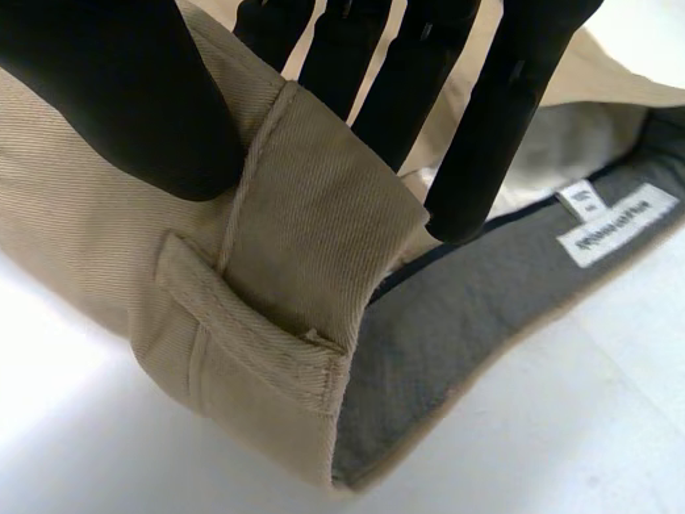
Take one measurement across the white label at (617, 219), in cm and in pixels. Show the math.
True size ≈ 1.9 cm
Opposite edges: (610, 207), (630, 241)
Size in pixels = √((630 - 610)² + (241 - 207)²) = 39 px
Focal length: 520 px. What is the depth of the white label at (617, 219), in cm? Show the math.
Distance = focal length · true size / size in pixels = 520 · 1.9 / 39 = 25.3 cm
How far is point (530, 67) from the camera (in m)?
0.114
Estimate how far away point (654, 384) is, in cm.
20.5
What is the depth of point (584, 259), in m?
0.234
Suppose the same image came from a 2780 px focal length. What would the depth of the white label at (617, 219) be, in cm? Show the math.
Distance = focal length · true size / size in pixels = 2780 · 1.9 / 39 = 135.4 cm
